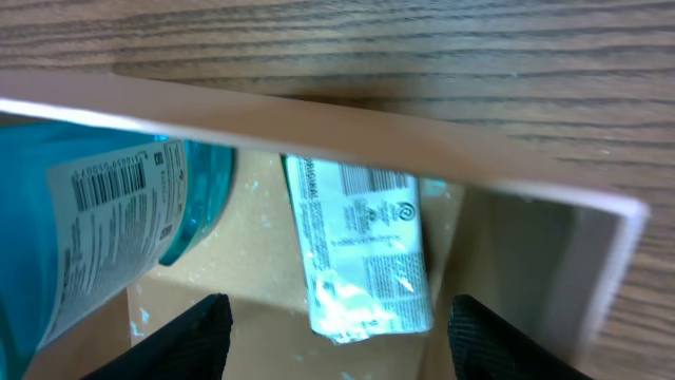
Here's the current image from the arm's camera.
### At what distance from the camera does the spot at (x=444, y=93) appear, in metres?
0.151 metres

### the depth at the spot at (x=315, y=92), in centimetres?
16.0 centimetres

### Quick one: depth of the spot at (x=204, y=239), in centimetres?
19.0 centimetres

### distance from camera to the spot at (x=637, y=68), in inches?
5.4 inches

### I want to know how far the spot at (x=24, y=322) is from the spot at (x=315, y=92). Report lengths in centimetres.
12.8 centimetres

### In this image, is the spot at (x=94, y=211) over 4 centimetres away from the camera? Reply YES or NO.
YES

